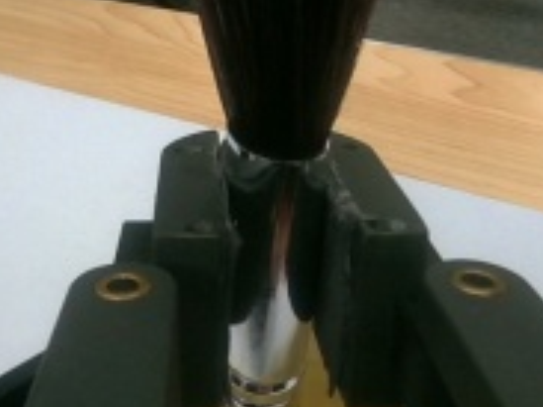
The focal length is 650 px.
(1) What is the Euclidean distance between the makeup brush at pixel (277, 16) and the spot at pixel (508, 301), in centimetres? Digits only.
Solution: 4.4
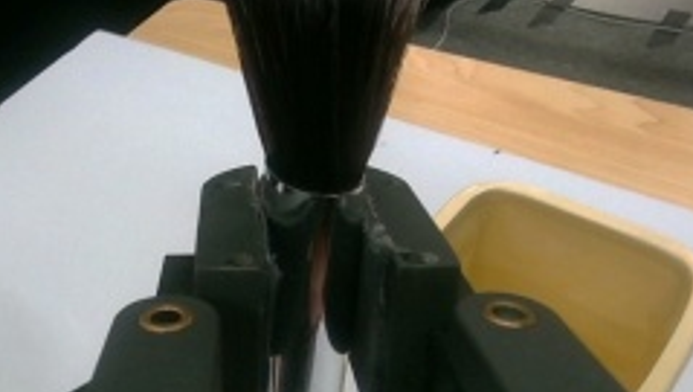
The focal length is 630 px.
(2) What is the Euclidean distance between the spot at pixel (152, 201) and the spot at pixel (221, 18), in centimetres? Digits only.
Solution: 25.1
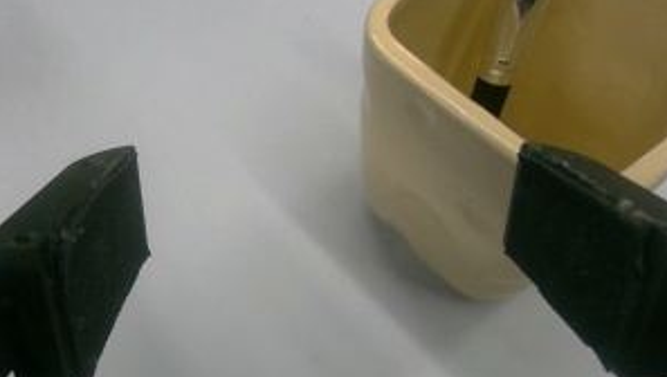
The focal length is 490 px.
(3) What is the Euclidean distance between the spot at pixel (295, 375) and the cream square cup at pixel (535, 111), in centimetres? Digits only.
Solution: 14.6
